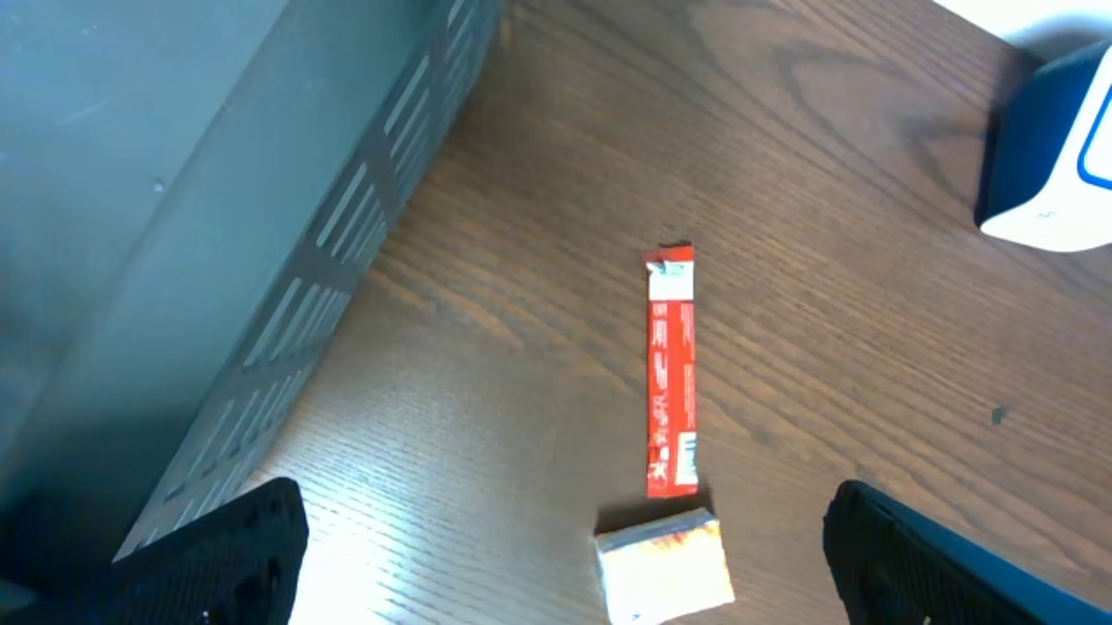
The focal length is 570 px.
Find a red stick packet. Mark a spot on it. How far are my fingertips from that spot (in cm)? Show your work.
Where the fingertips would meet: at (554, 512), depth ≈ 9.5 cm
Red stick packet: at (669, 263), depth ≈ 35.9 cm
Forward = object depth - fingertip depth = 35.9 - 9.5 = 26.4 cm
Right of the fingertips ≈ 7.0 cm
Down from the fingertips ≈ -6.5 cm
Distance = √(forward² + right² + down²) = √(26.4² + 7.0² + (-6.5)²) = 28.1 cm
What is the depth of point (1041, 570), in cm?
40.3
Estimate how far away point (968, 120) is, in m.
0.414
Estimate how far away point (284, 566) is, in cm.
9.3
